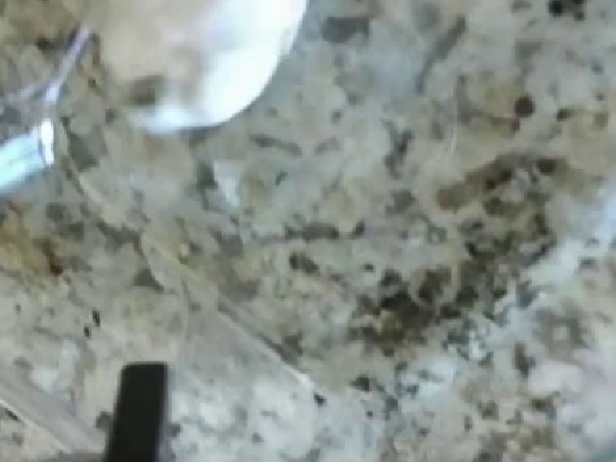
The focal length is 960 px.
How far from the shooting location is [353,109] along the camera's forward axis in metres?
0.23

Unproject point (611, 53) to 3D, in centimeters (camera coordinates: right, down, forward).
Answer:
(6.3, -3.6, 21.1)

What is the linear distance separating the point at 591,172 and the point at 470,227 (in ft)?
0.10

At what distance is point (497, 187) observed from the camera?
0.23m

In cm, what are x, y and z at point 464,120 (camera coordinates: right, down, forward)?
(3.5, -2.5, 22.4)

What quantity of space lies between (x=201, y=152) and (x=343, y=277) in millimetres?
48

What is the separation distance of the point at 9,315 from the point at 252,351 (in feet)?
0.26

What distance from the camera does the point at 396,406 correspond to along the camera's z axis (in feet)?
0.86

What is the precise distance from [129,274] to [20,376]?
60 mm

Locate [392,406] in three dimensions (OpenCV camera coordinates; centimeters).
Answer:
(2.3, 4.8, 26.1)

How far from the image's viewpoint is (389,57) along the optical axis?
8.78 inches

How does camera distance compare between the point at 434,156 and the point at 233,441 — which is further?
the point at 233,441

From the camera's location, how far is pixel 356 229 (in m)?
0.24

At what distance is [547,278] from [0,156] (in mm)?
133

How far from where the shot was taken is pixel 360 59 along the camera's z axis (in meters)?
0.23

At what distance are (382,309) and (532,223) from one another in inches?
1.74

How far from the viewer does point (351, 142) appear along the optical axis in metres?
0.23

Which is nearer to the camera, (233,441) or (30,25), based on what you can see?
(30,25)

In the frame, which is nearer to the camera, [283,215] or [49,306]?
[283,215]

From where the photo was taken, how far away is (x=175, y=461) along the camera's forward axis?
0.29m

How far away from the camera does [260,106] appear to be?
0.774 feet
